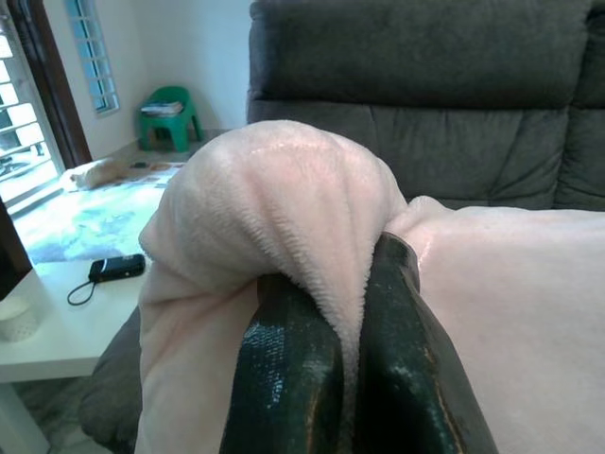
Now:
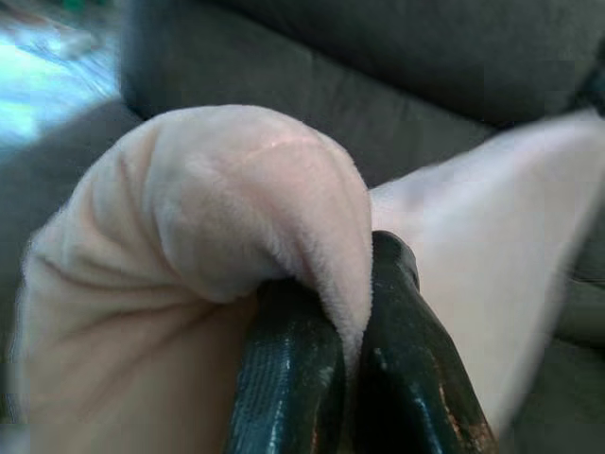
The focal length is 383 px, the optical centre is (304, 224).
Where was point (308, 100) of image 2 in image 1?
[375, 137]
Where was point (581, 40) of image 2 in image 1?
[564, 26]
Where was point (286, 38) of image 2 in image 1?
[349, 104]
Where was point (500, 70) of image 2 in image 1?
[507, 69]
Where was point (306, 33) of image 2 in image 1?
[361, 96]
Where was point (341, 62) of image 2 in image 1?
[390, 106]
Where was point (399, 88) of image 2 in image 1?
[437, 108]
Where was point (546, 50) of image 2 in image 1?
[538, 43]
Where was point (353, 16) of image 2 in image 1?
[388, 75]
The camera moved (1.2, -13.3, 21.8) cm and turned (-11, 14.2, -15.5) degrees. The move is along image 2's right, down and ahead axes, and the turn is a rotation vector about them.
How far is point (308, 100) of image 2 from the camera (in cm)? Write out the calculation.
Same point in image 1: (375, 137)
Lens distortion: small
Corrected for the turn = (375, 137) rotated by (11, -14.2, 15.5) degrees = (313, 69)
Disparity in y = 69 - 100 = -31 px
Pixels from centre = 69 - 224 = -155 px
Depth = (focal length * move down - pixels from centre * move ahead) / disparity = (383 * (-13.3) - (-155) * 21.8) / (-31) = (-5093.9 - (-3379)) / (-31) = -1714.9 / (-31) = 55.3 cm
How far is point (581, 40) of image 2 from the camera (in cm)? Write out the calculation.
Same point in image 1: (564, 26)
Lens distortion: small
Corrected for the turn = (564, 26) rotated by (11, -14.2, 15.5) degrees = (510, 25)
Disparity in x = 510 - 581 = -71 px
Pixels from centre = 510 - 304 = 206 px
Depth = (focal length * move right - pixels from centre * move ahead) / disparity = (383 * 1.2 - 206 * 21.8) / (-71) = (459.6 - 4490.8) / (-71) = -4031.2 / (-71) = 56.8 cm
